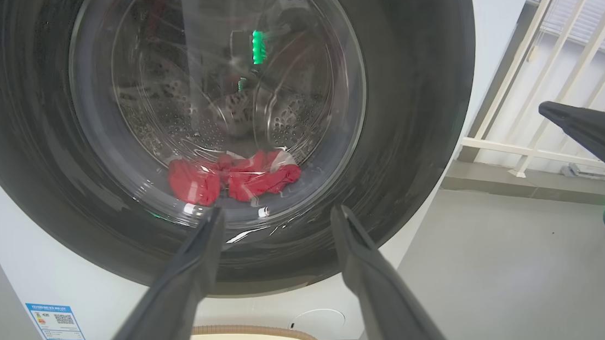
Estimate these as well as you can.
Distance of the spot at pixel (x=546, y=66) from the lens, in cm? 132.3
Tell me how far it is between the spot at pixel (x=449, y=87) and the washing machine door at pixel (x=418, y=140). Measure in cm. 5.6
Where along the depth axis is the white railing at pixel (x=555, y=86), counting from the camera, in cm? 139.1
The red clothes at pixel (x=235, y=176) is how far from the camera, in cm? 38.4
Find the real distance, not the image one, between the white railing at pixel (x=555, y=86) and the red clothes at pixel (x=235, y=176). Measure in cm. 176.8
